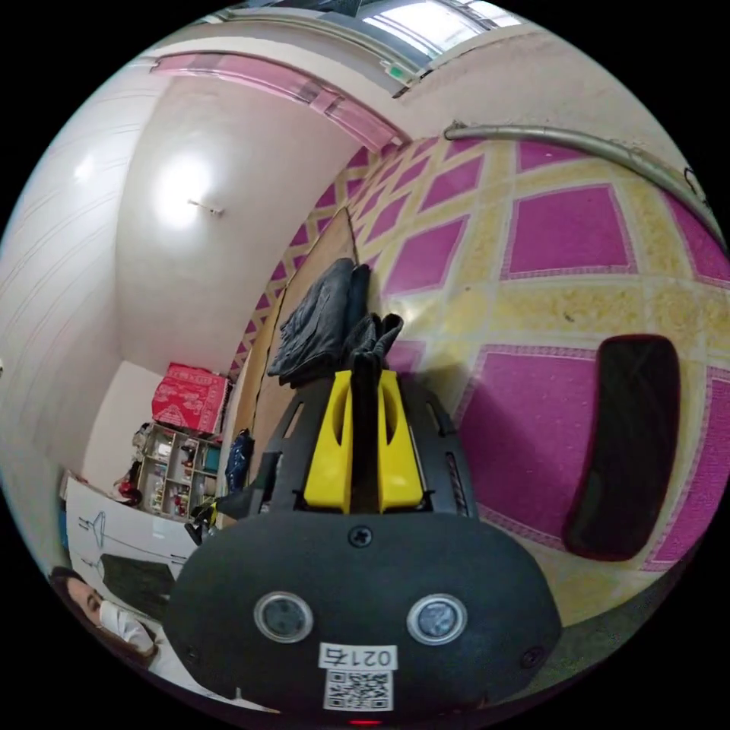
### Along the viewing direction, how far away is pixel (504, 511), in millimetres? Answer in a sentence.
Pixel (504, 511) has a depth from the camera of 154 mm.

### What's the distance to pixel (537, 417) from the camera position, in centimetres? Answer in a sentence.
From the lens, pixel (537, 417) is about 16.3 cm away.

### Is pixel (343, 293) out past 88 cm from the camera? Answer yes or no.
no

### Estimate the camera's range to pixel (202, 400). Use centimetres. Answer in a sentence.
Relative to the camera, pixel (202, 400) sits at a depth of 248.1 cm.

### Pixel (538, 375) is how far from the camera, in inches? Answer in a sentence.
In camera coordinates, pixel (538, 375) has a depth of 6.8 in.

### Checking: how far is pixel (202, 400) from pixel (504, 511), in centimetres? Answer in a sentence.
The segment joining pixel (202, 400) and pixel (504, 511) has a length of 338.0 cm.

